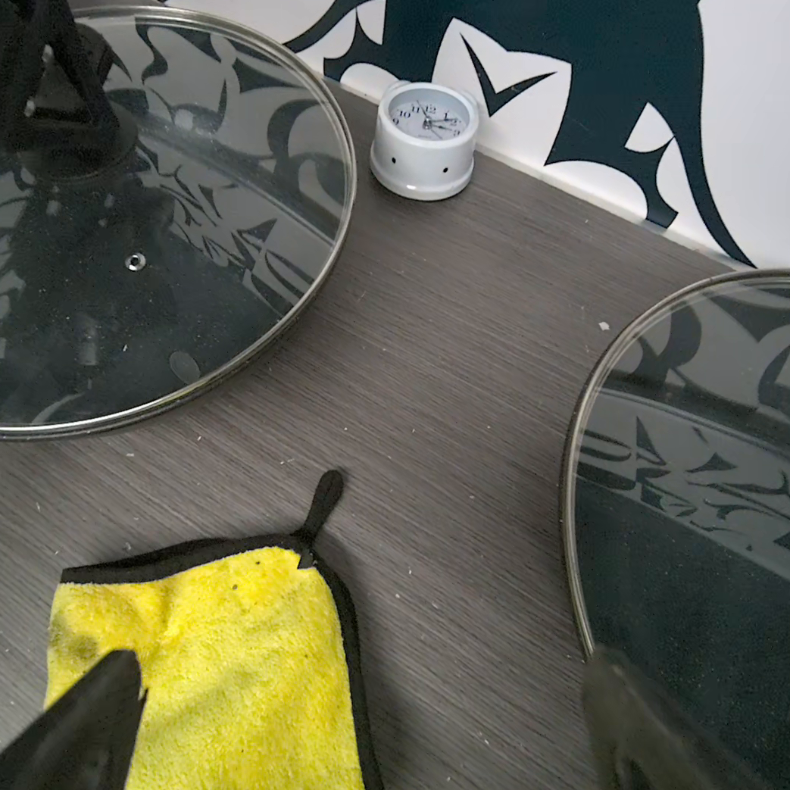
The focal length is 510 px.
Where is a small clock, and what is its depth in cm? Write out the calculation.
Position in the image: (424, 144)
Endpoints: (416, 198), (432, 83)
Size in the image = √((432 - 416)² + (198 - 83)²) = 116 px
True size ≈ 8.9 cm
Depth = focal length · true size / size in the image = 510 · 8.9 / 116 = 39.1 cm
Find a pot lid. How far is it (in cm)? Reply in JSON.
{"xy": [10, 305], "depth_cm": 26.5}
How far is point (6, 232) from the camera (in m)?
0.28
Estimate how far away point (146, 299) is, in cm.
27.1
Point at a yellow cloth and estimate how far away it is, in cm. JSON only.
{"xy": [247, 760], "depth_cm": 22.5}
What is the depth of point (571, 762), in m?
0.25
